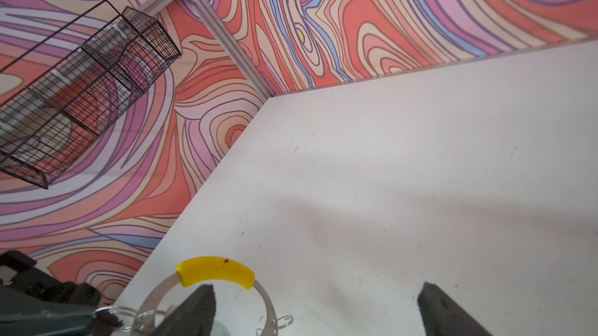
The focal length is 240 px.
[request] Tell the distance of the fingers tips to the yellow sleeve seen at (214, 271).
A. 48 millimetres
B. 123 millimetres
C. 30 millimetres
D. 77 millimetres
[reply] B. 123 millimetres
